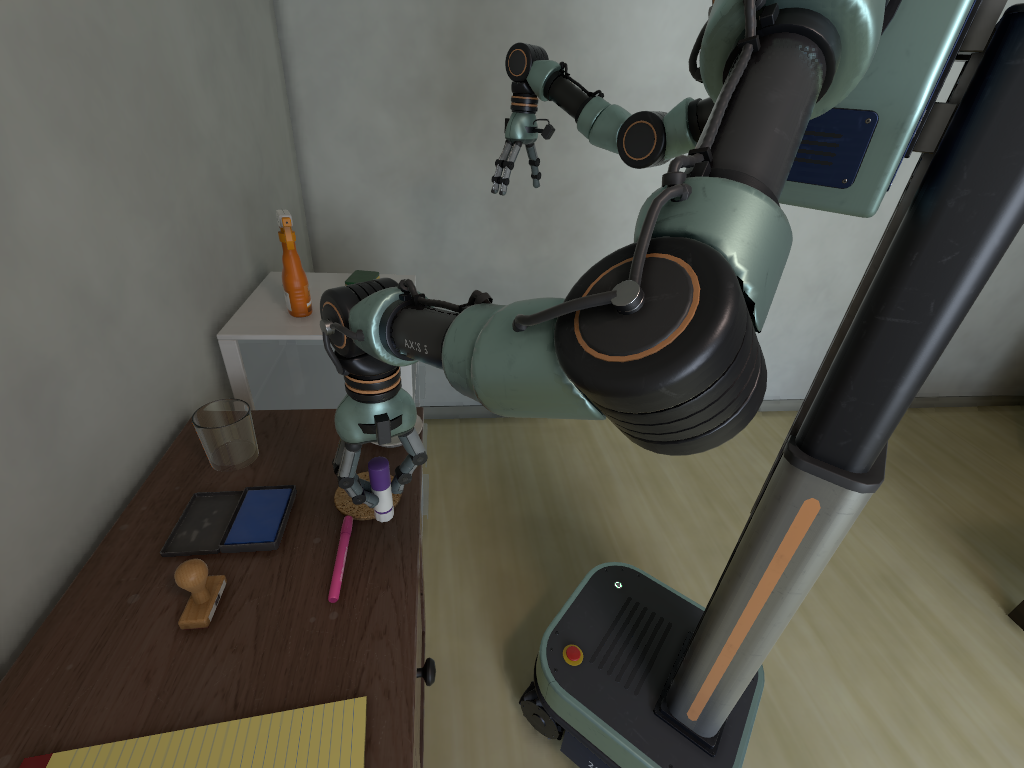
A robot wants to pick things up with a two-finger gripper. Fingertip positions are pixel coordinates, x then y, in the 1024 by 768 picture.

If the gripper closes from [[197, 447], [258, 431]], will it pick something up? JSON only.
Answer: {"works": true}

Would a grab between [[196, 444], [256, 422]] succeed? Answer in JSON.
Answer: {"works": true}

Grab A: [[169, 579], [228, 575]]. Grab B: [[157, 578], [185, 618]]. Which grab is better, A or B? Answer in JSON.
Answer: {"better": "A", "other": "slips"}

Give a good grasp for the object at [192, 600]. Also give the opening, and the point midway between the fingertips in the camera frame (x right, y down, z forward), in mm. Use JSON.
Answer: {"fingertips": [[159, 587], [230, 581]], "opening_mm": 74, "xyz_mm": [-361, 229, 541]}

